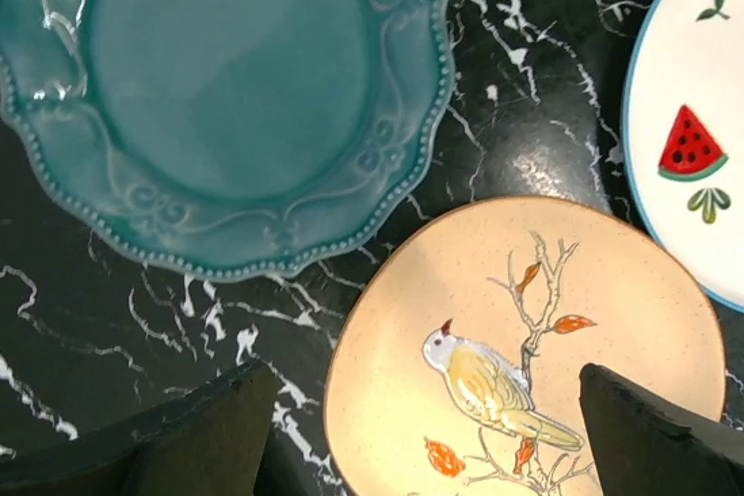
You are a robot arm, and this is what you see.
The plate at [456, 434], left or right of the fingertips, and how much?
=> 1.3 centimeters to the right
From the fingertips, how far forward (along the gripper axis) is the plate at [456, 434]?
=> 5.1 centimeters
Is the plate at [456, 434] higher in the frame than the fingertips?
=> no
